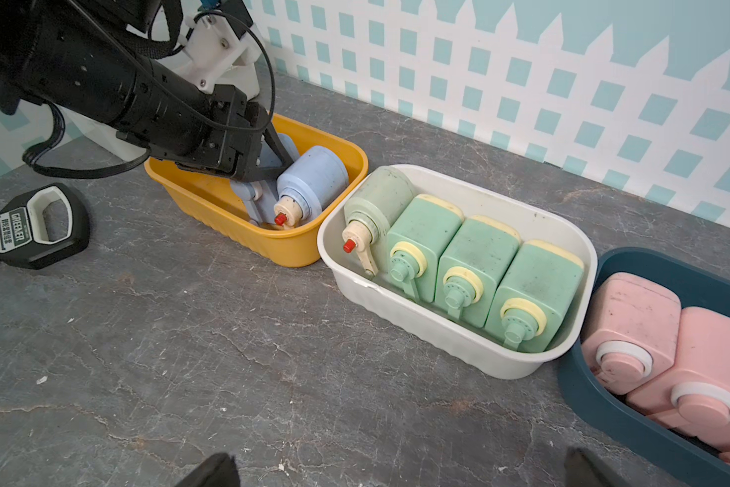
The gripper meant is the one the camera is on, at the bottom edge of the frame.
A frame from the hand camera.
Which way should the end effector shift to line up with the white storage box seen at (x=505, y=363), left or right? Right
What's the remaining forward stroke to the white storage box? Approx. 155 mm
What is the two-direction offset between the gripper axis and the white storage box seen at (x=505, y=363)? Right by 86 mm, down by 83 mm
